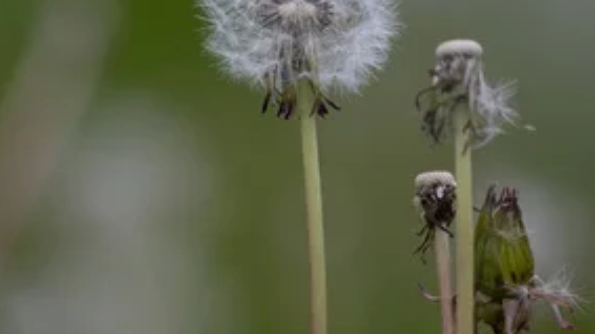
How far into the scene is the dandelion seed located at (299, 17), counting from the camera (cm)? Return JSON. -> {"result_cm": 43.6}
